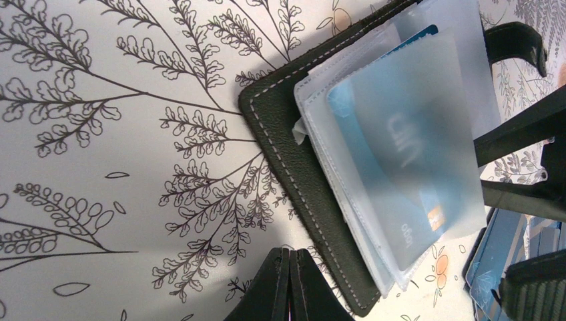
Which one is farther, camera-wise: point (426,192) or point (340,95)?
point (426,192)
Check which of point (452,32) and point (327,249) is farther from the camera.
point (327,249)
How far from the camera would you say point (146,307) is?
7.5 cm
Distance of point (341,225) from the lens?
10.6 cm
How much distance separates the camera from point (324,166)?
9.5 cm
